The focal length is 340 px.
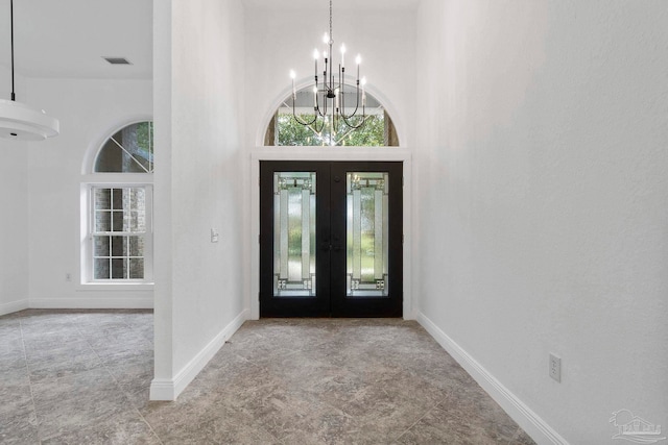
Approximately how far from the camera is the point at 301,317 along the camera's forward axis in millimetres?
4344

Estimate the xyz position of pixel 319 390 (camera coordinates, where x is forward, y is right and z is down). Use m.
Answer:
(2.49, -0.10, 1.23)

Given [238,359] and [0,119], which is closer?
[0,119]

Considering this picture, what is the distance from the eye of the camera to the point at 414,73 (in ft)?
14.2

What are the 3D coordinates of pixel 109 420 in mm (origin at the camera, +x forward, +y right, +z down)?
(2121, -1396, 1231)

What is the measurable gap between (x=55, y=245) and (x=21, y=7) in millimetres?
3083

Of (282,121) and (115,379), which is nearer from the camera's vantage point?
(115,379)

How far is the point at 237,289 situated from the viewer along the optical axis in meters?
3.98

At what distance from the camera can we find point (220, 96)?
133 inches

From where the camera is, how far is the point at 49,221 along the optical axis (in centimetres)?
500

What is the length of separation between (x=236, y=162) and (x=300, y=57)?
62.3 inches

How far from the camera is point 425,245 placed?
400cm

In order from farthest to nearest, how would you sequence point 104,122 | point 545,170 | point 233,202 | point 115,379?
1. point 104,122
2. point 233,202
3. point 115,379
4. point 545,170

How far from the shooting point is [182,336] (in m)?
2.50

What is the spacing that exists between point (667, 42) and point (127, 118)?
5.83 meters

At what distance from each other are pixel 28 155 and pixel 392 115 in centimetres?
522

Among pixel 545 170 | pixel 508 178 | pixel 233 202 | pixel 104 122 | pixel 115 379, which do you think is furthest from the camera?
pixel 104 122

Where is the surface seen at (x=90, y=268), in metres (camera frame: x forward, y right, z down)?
(5.18, -3.70, 0.70)

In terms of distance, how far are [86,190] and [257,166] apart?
2.88 meters

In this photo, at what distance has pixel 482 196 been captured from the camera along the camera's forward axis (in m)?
2.55

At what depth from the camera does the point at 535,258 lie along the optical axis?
1910mm

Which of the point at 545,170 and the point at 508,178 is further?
the point at 508,178

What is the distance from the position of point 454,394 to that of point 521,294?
3.02ft
